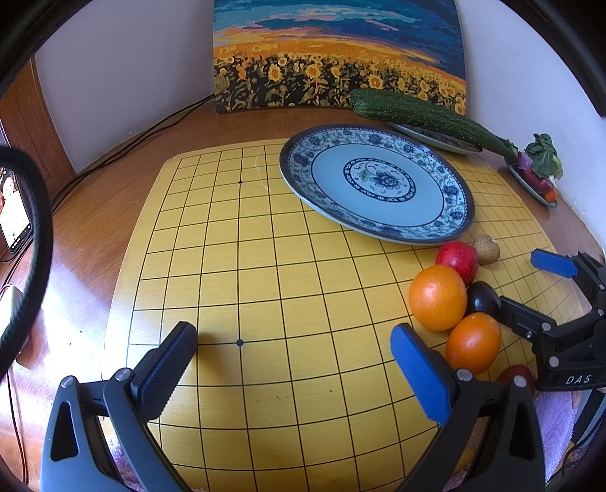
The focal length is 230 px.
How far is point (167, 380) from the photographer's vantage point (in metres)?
0.070

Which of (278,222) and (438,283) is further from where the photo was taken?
(278,222)

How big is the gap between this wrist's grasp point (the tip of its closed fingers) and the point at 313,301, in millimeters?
17

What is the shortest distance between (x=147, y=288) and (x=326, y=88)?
38.3 cm

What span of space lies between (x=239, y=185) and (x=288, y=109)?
0.230m

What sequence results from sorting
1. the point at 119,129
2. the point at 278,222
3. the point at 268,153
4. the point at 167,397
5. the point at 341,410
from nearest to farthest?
the point at 167,397, the point at 341,410, the point at 278,222, the point at 268,153, the point at 119,129

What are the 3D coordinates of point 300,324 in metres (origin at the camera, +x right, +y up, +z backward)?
(0.004, -0.034, -0.117)

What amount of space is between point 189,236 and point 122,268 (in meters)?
0.059

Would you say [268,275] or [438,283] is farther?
[268,275]

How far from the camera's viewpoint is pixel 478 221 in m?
0.165

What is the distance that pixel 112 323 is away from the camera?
112mm

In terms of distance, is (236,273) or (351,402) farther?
(236,273)

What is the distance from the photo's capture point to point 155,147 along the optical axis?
0.269m

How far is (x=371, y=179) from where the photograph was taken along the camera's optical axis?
18.4 centimetres

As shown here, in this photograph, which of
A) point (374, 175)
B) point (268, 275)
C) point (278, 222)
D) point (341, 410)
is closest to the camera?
point (341, 410)

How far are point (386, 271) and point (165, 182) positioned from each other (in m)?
0.213

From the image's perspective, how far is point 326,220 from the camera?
16.1 cm

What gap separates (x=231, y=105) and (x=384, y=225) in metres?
0.332

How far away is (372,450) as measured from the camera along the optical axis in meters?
0.076

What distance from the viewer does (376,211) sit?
0.160m

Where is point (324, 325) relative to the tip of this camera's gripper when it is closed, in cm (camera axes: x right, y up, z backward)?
(1.6, 0.0, 1.4)

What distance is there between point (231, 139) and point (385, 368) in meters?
0.282

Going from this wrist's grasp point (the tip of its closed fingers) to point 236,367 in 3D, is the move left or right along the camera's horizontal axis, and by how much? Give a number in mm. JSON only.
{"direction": "left", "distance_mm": 27}

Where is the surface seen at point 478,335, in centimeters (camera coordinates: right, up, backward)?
(8.8, -3.7, -7.9)

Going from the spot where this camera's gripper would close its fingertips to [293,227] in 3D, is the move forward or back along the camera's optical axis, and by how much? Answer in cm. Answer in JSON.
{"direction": "forward", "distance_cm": 2.6}

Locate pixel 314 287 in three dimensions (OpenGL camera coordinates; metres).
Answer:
(0.012, -0.017, -0.130)

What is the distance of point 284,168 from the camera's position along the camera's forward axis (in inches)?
6.50
